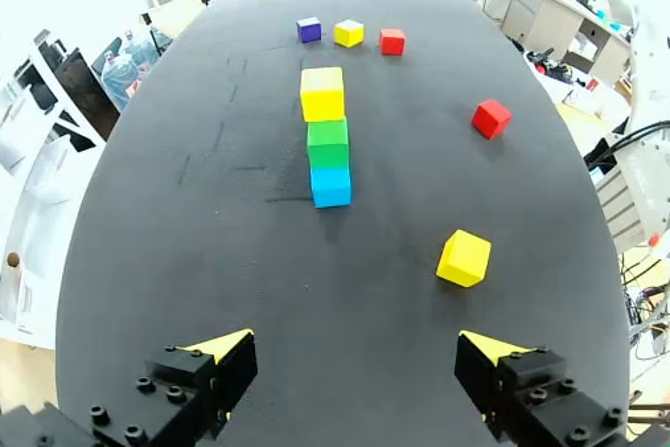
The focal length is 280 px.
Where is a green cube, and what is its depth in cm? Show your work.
Location: (325, 135)
Opposite edges: (307, 142), (348, 142)
Size in the image = 348 - 307 = 41 px
Physical size ≈ 2.9 cm
Distance from the camera = focal length · physical size / size in the image = 280 · 2.9 / 41 = 19.8 cm
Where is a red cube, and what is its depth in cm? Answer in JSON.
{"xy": [490, 121], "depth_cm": 25.8}
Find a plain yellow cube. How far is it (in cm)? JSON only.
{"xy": [349, 32], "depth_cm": 31.5}
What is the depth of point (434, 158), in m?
0.262
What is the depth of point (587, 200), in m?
0.252
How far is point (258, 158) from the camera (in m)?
0.258
